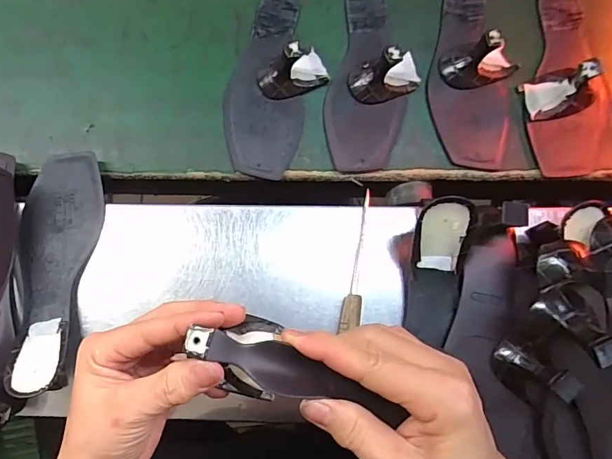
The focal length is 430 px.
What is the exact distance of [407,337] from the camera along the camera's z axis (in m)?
0.263

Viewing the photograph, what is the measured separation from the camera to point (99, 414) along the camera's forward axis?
219mm

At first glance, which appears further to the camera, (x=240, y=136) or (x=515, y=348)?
(x=240, y=136)

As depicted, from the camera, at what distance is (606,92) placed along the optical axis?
19.79 inches

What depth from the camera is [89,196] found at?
389 mm

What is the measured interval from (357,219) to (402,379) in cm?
21.4

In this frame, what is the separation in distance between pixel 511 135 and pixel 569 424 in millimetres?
268

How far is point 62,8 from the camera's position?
0.452 m

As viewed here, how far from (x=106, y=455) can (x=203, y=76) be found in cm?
36.9

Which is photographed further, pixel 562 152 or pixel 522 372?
pixel 562 152

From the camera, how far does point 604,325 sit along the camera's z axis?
377 mm

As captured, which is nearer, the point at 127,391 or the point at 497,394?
the point at 127,391

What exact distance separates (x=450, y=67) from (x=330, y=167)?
0.520 ft

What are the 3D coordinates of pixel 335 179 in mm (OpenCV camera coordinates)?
(25, -48, 448)

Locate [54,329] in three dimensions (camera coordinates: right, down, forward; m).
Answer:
(-0.219, 0.087, 0.338)

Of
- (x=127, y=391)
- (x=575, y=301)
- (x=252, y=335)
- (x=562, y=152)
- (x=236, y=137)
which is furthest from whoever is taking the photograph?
(x=562, y=152)

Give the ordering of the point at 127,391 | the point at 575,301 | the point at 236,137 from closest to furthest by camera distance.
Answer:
the point at 127,391, the point at 575,301, the point at 236,137

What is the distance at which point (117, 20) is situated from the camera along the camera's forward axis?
1.491 feet

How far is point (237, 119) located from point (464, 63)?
0.757 feet

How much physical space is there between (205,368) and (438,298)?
25.1 centimetres

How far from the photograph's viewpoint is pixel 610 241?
38.4cm

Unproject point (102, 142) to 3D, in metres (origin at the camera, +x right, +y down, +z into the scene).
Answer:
(-0.212, -0.090, 0.423)

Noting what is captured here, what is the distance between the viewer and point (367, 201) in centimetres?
42.5
